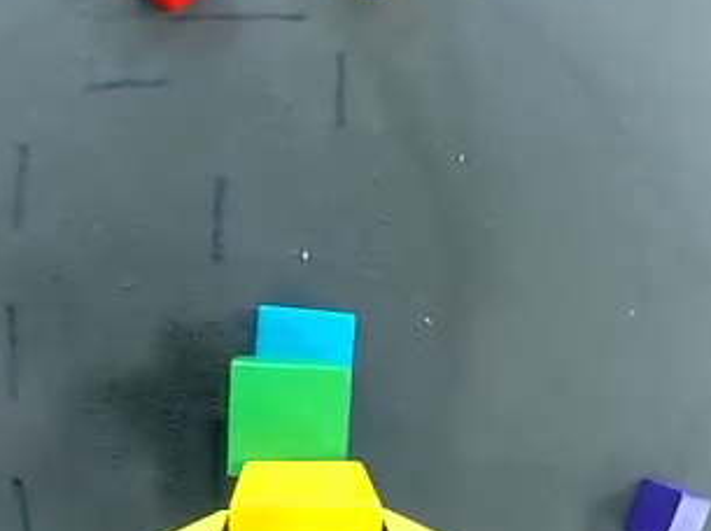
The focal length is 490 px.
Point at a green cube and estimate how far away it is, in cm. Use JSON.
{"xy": [290, 415], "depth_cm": 11.9}
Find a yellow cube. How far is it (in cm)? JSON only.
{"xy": [304, 520], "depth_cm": 9.2}
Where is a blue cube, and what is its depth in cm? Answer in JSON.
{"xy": [304, 334], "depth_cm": 15.1}
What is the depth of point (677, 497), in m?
0.17
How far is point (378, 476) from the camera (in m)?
0.18
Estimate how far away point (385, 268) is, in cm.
18.2
